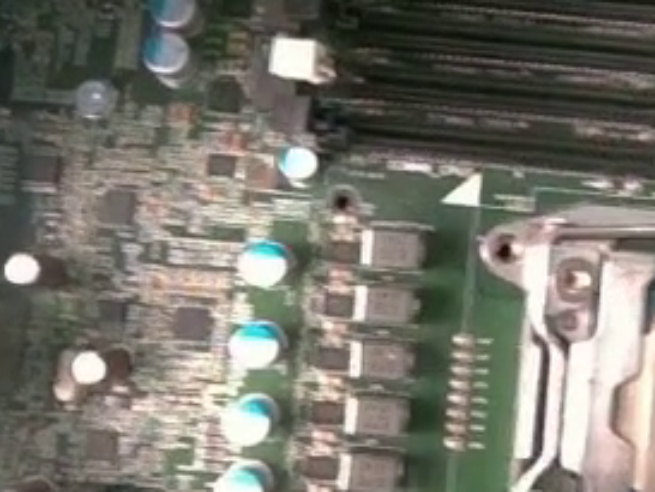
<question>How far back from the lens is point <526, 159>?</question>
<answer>18.2 cm</answer>
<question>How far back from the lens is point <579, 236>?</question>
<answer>17.8 cm</answer>
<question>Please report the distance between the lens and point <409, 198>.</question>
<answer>18.6 cm</answer>
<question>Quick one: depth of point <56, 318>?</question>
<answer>19.3 cm</answer>
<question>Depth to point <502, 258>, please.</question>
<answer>18.5 cm</answer>
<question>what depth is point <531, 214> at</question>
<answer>18.3 cm</answer>
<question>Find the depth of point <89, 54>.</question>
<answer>19.5 cm</answer>
